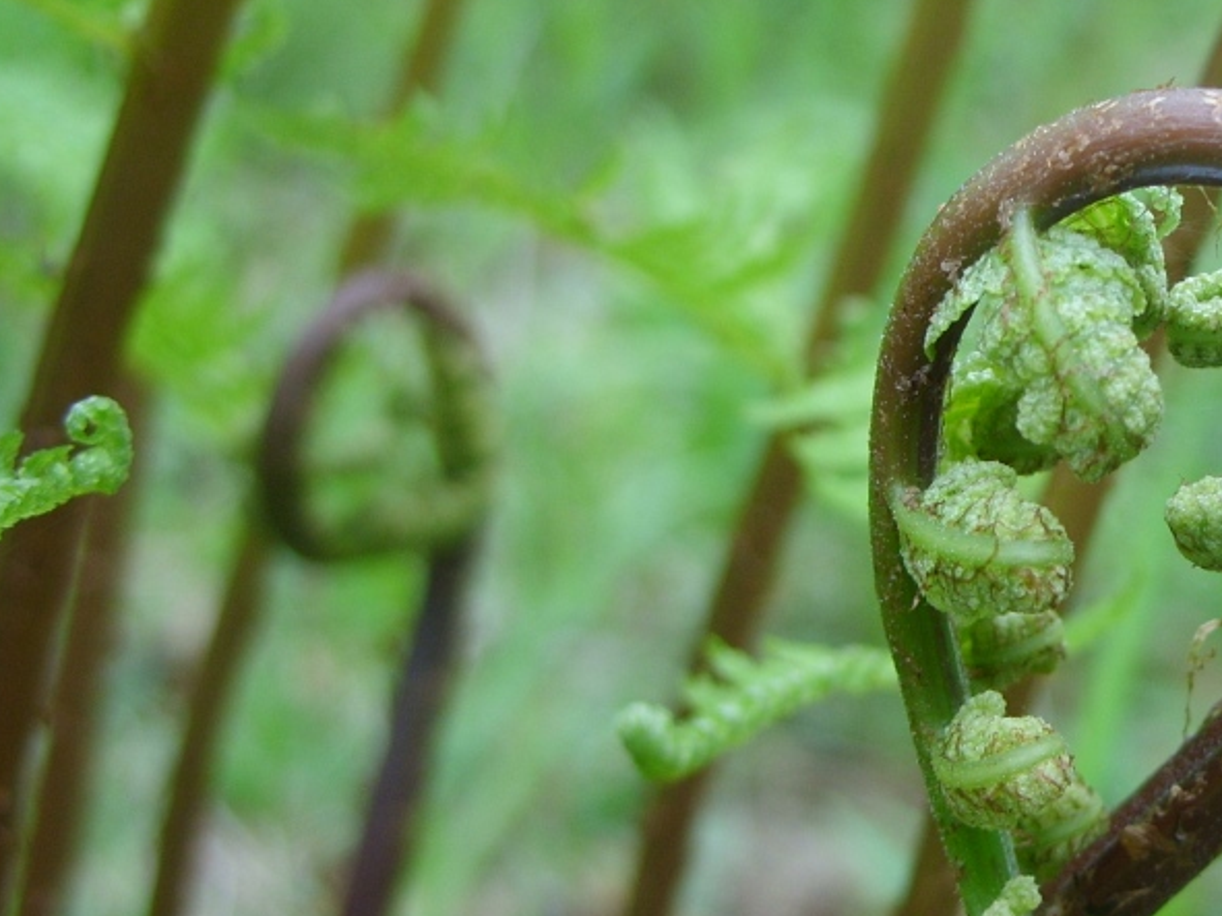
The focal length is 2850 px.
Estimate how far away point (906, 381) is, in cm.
16.6
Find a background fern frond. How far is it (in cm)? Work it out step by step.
Location: (745, 704)
Edges: (627, 747), (881, 650)
Apparent size = √((881 - 627)² + (747 - 650)²) = 272 px
Physical size ≈ 1.9 cm
Depth = focal length × physical size / apparent size = 2850 × 1.9 / 272 = 19.9 cm
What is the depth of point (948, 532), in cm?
16.3
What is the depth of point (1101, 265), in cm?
16.4
